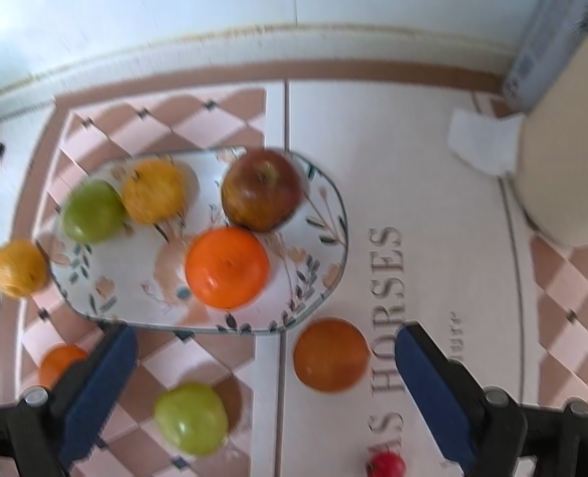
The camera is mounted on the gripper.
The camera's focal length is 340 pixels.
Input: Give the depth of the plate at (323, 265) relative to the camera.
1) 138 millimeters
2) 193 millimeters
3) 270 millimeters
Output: 3
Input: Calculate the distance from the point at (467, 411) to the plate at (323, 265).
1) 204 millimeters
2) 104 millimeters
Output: 1
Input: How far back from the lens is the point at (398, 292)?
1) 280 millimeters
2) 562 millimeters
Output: 1
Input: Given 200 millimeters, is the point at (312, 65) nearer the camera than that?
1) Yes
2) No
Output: 2
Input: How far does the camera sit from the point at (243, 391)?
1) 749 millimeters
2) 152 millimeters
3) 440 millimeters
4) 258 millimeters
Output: 4
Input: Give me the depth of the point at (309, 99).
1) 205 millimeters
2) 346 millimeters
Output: 2
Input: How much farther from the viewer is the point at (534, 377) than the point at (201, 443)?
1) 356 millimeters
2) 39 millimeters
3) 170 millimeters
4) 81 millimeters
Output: 2
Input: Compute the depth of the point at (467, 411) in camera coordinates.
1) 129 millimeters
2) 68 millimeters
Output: 2
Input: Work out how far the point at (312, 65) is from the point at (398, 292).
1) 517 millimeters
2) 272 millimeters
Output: 2
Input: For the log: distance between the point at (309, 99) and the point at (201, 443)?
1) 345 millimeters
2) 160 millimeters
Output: 1
